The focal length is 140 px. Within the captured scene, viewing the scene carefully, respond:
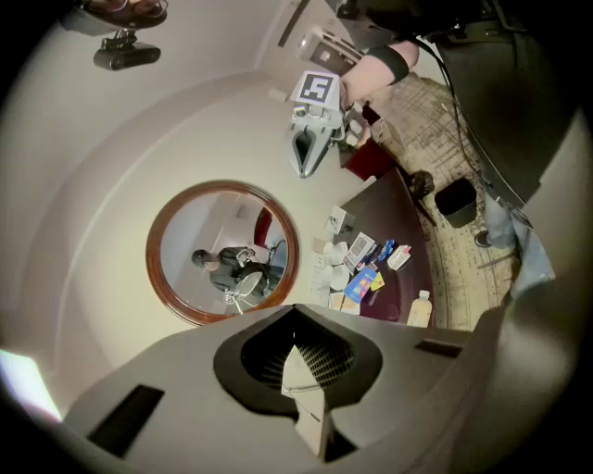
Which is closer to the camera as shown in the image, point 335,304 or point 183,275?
point 183,275

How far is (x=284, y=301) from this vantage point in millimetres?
684

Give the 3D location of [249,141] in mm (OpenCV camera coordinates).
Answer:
(-369, -777, 1031)

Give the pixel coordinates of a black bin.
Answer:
(457, 201)

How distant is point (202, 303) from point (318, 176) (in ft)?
4.048

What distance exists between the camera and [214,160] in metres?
0.825

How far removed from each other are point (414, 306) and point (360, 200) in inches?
26.83

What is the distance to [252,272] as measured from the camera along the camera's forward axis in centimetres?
66.7

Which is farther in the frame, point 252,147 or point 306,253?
point 252,147

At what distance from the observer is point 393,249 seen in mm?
536

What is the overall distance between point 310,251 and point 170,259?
0.760 meters

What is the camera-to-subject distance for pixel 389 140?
1.304 meters

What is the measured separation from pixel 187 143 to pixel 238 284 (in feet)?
3.463

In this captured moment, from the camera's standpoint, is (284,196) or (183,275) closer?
(183,275)

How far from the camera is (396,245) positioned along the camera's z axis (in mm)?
532

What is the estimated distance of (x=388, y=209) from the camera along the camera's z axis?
2.065 feet

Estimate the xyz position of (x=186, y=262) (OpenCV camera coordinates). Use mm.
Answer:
(-499, 138, 557)

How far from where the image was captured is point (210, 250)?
0.626 metres
